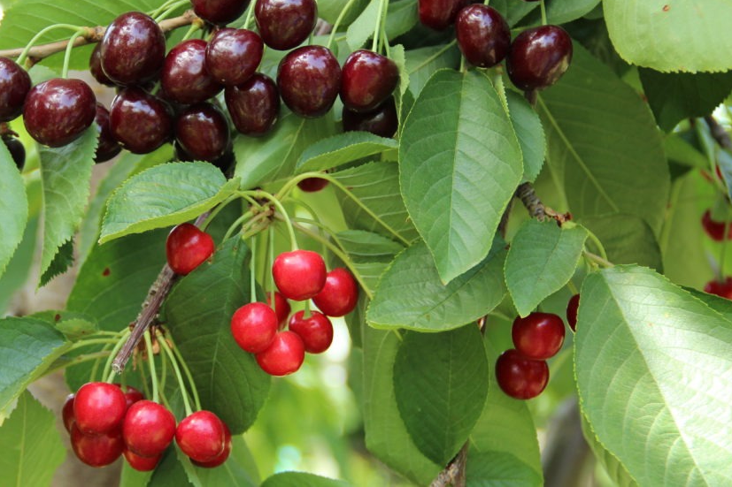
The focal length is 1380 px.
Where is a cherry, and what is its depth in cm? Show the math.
Pixel: (59, 111)
Edge pixels: (27, 132), (92, 91)
Size in pixels = √((92 - 27)² + (132 - 91)²) = 77 px
Physical size ≈ 2.4 cm
Depth = focal length × physical size / size in pixels = 1380 × 2.4 / 77 = 43.0 cm
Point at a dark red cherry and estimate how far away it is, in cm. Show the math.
Pixel: (133, 49)
Edge pixels: (125, 84), (140, 12)
Size in pixels = √((140 - 125)² + (84 - 12)²) = 74 px
Physical size ≈ 2.4 cm
Depth = focal length × physical size / size in pixels = 1380 × 2.4 / 74 = 44.8 cm
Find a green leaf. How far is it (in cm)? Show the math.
Pixel: (458, 168)
Edge pixels: (450, 280), (459, 73)
Size in pixels = √((459 - 450)² + (280 - 73)²) = 207 px
Physical size ≈ 6.2 cm
Depth = focal length × physical size / size in pixels = 1380 × 6.2 / 207 = 41.3 cm
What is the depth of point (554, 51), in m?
0.438
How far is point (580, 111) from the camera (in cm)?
52.1
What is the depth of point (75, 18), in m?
0.497
